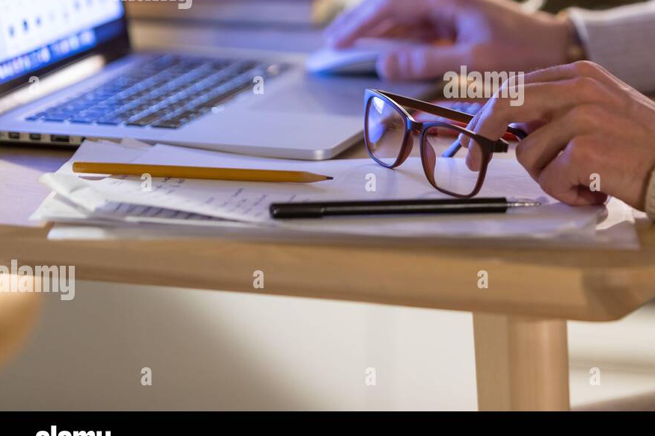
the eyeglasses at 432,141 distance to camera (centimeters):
98
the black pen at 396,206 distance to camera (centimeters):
88
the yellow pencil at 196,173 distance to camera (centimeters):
93
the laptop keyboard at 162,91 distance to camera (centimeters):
114
